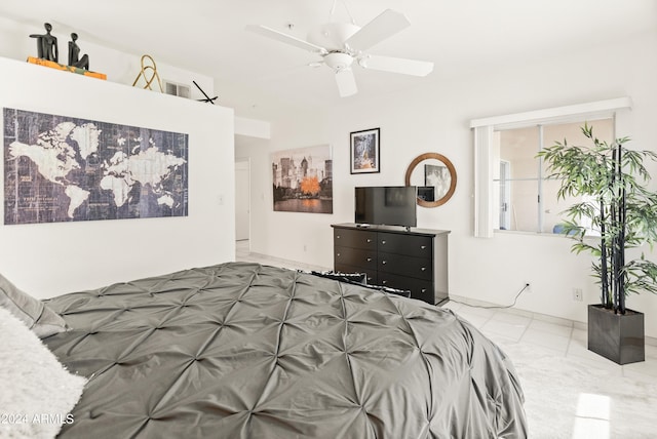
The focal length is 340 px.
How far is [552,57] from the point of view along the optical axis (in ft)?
11.1

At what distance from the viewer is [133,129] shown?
3252 millimetres

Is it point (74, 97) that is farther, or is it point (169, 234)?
point (169, 234)

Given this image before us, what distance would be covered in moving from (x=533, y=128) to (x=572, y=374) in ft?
8.01

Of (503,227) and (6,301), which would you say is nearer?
(6,301)

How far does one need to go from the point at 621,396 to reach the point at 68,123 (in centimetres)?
453

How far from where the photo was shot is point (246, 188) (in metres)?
8.50

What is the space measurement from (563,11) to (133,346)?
3446 mm

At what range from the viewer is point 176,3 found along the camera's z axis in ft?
8.09

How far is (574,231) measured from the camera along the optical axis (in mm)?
3367

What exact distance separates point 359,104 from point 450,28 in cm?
222

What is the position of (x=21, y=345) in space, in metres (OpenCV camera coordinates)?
(-0.81, 0.33, 0.91)

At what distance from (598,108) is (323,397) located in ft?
11.7

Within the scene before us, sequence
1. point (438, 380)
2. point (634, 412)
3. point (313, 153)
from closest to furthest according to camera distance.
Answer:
point (438, 380) → point (634, 412) → point (313, 153)

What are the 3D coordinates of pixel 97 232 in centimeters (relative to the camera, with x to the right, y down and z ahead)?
(-209, 12, 308)

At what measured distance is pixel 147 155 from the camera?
3361mm

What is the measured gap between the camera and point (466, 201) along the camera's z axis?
4039 mm

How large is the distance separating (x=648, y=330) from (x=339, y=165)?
3936mm

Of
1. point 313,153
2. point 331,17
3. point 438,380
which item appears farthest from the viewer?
point 313,153

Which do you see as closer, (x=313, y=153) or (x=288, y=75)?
(x=288, y=75)

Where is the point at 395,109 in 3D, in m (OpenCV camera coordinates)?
(0.90, -1.48, 4.57)

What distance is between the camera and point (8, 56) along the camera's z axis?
2.83 metres

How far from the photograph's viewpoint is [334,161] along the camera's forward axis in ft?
17.6
